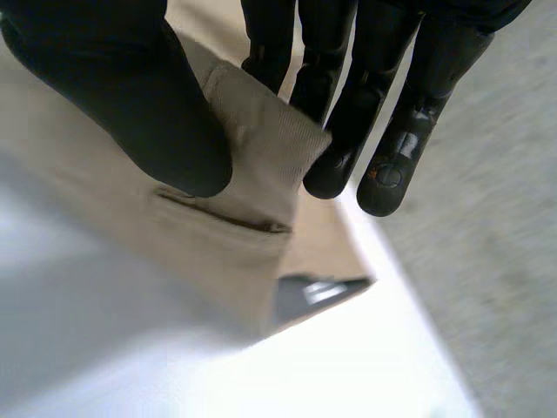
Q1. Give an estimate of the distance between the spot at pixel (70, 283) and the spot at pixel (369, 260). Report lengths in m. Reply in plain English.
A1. The distance from the spot at pixel (70, 283) to the spot at pixel (369, 260) is 0.436 m.

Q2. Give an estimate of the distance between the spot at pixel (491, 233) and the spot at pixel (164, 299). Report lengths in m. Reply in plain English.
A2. The distance from the spot at pixel (491, 233) to the spot at pixel (164, 299) is 0.560 m.

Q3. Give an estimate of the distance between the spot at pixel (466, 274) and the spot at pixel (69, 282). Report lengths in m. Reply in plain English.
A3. The distance from the spot at pixel (466, 274) to the spot at pixel (69, 282) is 0.607 m.

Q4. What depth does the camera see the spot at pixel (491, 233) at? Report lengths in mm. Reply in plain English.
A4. The camera sees the spot at pixel (491, 233) at a depth of 568 mm.

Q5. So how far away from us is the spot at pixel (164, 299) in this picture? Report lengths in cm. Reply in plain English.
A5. The range from the camera to the spot at pixel (164, 299) is 20.5 cm.

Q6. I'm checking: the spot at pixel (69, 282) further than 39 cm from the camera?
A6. No

